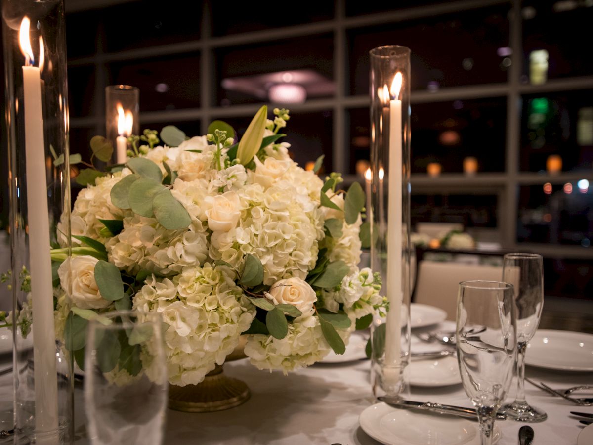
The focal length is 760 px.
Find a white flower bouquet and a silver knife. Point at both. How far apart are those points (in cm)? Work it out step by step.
White flower bouquet: at (216, 251), depth ~ 87.6 cm
Silver knife: at (435, 407), depth ~ 89.7 cm
Offset across the image ~ 31.6 cm
Depth offset = 89.7 - 87.6 = 2.1 cm
Straight-line distance = sqrt(offset across the image**2 + depth offset**2) = sqrt(31.6**2 + 2.1**2) = 31.7 cm
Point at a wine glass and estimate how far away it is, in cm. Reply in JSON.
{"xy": [526, 322], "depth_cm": 97.8}
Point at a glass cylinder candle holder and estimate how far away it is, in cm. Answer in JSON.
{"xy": [391, 214], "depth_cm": 99.6}
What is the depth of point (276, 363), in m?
0.89
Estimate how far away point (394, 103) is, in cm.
99.7
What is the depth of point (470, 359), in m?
0.80
